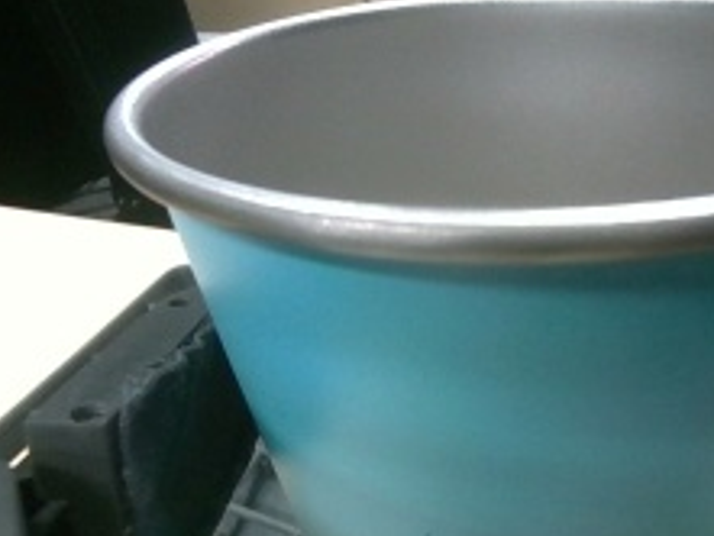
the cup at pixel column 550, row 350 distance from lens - 1.9 inches.
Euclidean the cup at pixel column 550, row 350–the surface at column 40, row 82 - 57.7 inches.
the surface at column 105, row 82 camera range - 51.7 inches.
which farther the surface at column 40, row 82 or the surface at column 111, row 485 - The surface at column 40, row 82.
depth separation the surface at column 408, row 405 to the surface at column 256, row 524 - 6.4 inches.
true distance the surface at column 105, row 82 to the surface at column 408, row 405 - 54.2 inches.
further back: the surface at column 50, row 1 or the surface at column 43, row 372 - The surface at column 50, row 1.
